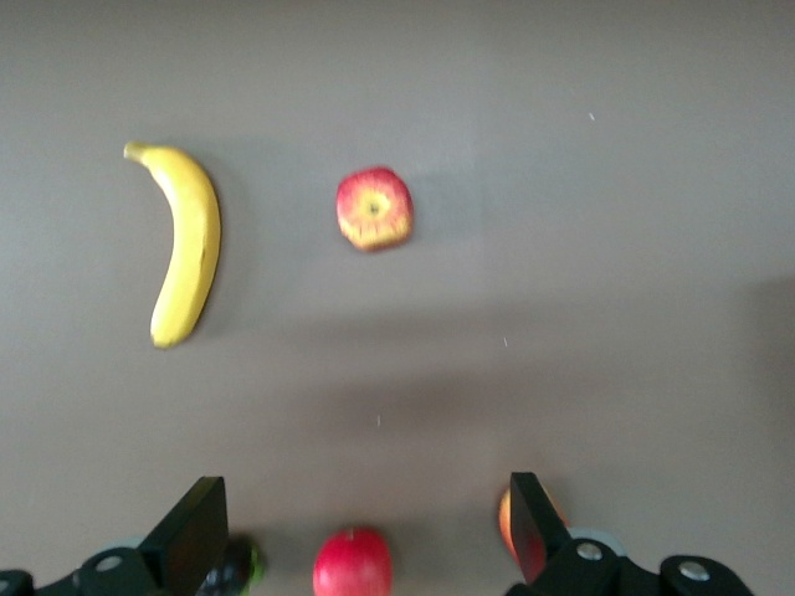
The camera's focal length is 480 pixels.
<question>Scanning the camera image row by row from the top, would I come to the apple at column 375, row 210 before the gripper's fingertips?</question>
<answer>Yes.</answer>
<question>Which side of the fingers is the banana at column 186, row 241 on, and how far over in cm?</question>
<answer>For the banana at column 186, row 241: 18.5 centimetres left.</answer>
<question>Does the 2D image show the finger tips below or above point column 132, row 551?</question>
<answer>In the 2D image, the finger tips are above point column 132, row 551.</answer>
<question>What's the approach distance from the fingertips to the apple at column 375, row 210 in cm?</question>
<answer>25.1 centimetres forward.</answer>
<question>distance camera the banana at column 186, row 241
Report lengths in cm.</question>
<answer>Roughly 43.5 centimetres.</answer>
